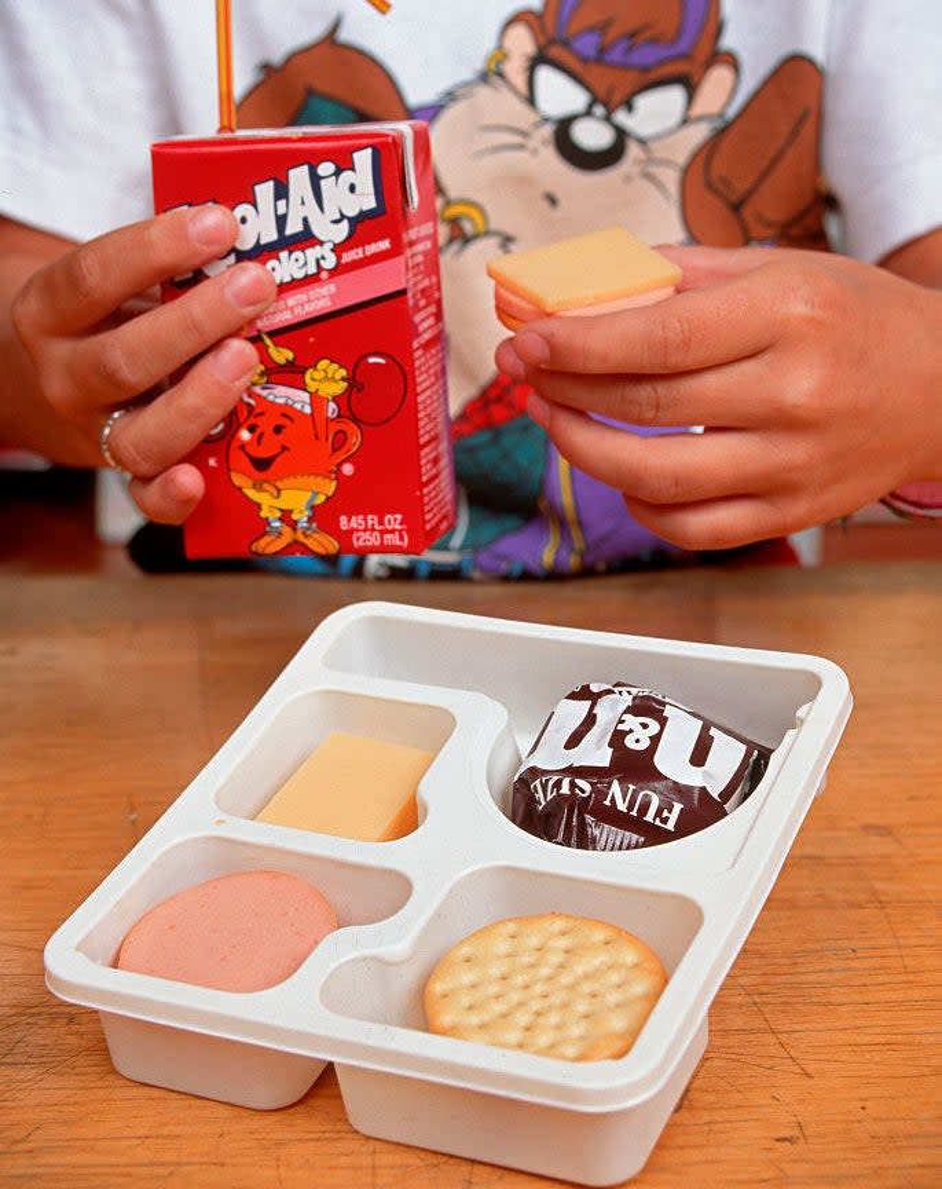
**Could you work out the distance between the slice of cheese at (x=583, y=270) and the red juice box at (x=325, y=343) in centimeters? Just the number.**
7

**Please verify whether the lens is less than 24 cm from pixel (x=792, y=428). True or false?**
False

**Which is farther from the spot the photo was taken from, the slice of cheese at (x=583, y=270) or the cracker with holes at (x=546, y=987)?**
slice of cheese

